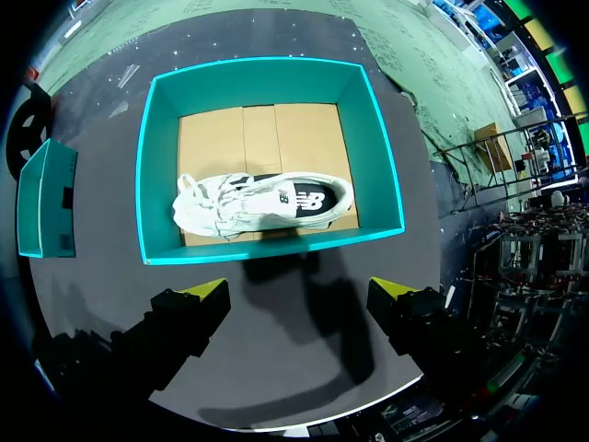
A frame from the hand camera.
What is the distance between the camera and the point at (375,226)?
I'd say 328 mm.

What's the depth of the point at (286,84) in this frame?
It's 309 mm away.

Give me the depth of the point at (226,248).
It's about 269 mm away.

